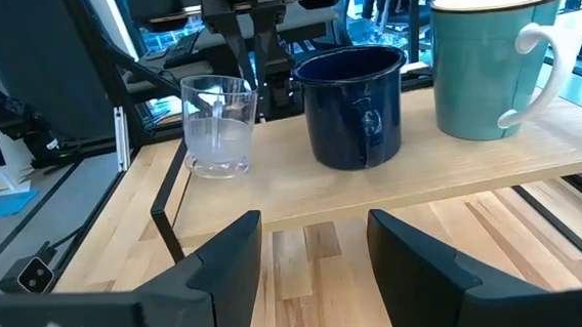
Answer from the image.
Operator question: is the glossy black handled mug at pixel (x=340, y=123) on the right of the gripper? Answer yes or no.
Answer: yes
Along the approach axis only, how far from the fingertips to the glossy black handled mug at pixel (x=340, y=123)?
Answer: I'd say 18.0 centimetres.
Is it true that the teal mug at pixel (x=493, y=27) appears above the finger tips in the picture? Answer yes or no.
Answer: Yes.
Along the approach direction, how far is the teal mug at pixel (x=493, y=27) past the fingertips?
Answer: Approx. 17.6 centimetres.
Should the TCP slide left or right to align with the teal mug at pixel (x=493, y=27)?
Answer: The teal mug at pixel (x=493, y=27)? right.
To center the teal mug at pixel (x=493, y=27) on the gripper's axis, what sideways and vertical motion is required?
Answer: Go 14.7 centimetres to the right and 6.7 centimetres up.
